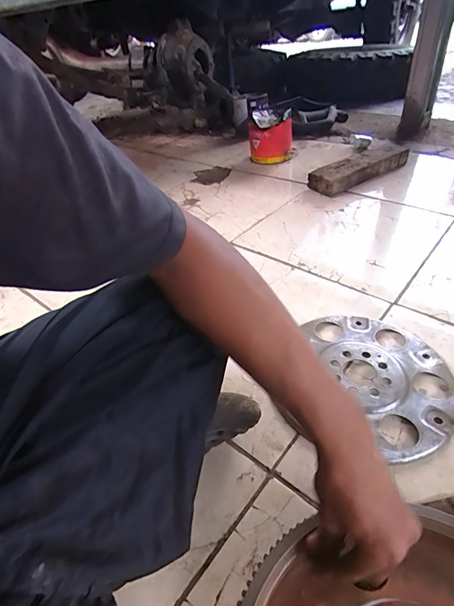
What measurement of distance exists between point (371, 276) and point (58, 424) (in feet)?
2.13

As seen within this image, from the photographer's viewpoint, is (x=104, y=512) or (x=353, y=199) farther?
(x=353, y=199)

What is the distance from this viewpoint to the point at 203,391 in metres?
0.37

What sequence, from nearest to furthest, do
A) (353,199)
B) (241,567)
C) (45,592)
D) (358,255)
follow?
(45,592), (241,567), (358,255), (353,199)

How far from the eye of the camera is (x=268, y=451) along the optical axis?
478 mm

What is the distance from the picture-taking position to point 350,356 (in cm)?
57.6

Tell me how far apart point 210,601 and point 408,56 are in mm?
2021

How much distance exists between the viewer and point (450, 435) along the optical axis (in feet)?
1.54

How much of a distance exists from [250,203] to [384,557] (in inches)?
37.92

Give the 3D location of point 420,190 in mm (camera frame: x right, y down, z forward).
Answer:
(600, -348, 1114)

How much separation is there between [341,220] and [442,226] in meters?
0.26

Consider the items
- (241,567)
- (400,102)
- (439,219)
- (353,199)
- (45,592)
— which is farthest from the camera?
(400,102)

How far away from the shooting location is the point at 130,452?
0.34 meters

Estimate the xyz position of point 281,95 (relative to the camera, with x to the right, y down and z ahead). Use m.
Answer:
(0.348, -1.329, 2.298)

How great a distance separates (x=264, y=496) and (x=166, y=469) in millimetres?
151

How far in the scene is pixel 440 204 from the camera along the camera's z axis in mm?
1018

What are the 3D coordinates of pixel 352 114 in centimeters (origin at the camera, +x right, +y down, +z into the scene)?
(56.7, -85.4, 162.8)

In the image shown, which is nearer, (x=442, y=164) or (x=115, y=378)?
(x=115, y=378)

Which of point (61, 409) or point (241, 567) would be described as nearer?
point (61, 409)

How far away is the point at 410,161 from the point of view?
1.24 meters

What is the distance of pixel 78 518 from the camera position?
0.32 metres

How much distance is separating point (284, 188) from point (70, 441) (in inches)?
41.10

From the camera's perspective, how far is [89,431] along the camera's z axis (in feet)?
1.09
